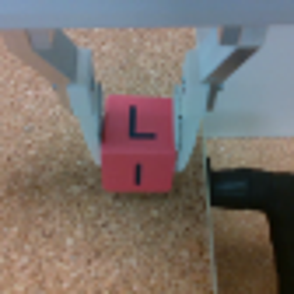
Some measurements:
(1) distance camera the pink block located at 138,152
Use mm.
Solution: Roughly 175 mm
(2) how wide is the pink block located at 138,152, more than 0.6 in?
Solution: Yes
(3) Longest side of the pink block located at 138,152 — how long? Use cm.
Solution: Roughly 5 cm
